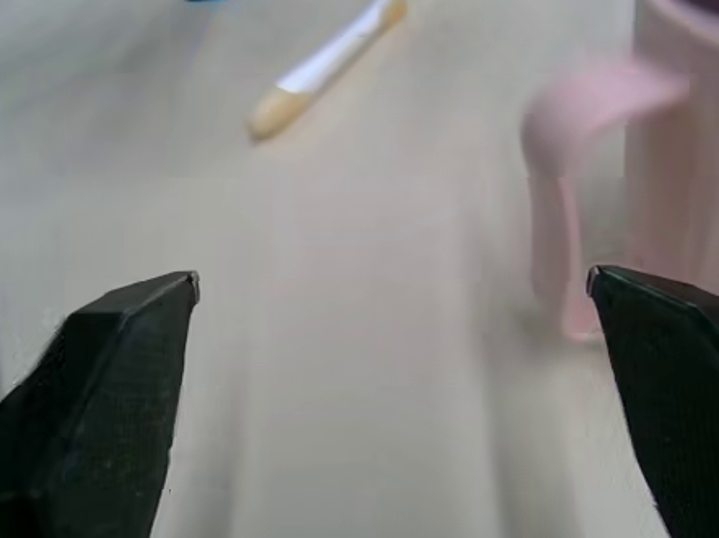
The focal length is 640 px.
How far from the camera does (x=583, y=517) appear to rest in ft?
0.48

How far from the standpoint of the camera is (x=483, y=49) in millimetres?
283

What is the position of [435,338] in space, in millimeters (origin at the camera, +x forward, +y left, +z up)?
(189, -22, -20)

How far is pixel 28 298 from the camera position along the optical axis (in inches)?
9.80

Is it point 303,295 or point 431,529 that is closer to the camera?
point 431,529

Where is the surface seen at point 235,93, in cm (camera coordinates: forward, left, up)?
(31.8, 6.2, 8.7)

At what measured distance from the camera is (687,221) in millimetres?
134

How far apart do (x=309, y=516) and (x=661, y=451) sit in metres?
0.11

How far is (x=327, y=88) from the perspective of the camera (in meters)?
0.29

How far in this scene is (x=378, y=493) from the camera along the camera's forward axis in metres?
0.16

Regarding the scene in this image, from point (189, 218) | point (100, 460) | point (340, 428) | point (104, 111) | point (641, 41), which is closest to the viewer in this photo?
point (100, 460)

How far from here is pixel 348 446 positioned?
175 millimetres

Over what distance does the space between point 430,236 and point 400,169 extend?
0.04 meters

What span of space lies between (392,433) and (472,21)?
21.2 centimetres

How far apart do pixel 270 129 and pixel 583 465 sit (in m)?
0.19

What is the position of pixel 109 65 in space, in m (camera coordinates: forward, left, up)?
(0.381, 0.149, 0.122)

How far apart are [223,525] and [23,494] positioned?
12.4cm

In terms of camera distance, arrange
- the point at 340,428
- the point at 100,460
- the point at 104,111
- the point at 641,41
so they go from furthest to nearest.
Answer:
1. the point at 104,111
2. the point at 340,428
3. the point at 641,41
4. the point at 100,460

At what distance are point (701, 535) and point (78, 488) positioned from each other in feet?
0.22

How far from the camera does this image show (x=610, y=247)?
0.19 meters

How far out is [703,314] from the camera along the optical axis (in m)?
0.07

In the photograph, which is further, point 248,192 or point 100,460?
point 248,192
